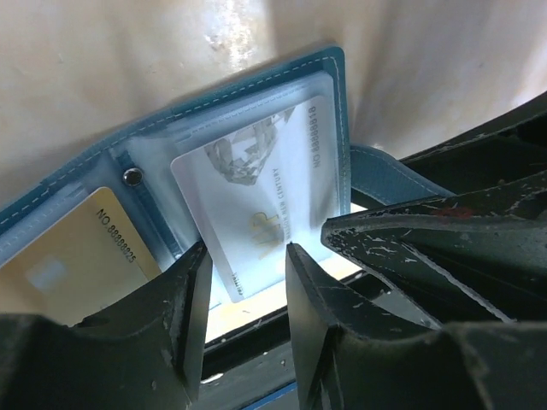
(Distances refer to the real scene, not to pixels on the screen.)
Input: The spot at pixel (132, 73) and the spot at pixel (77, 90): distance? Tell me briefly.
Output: Straight line: 15 mm.
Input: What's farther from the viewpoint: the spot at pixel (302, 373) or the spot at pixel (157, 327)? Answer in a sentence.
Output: The farther one is the spot at pixel (302, 373).
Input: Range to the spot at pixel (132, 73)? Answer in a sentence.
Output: I'd estimate 99 mm.
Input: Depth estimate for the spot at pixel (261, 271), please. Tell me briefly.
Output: Somewhere near 156 mm.
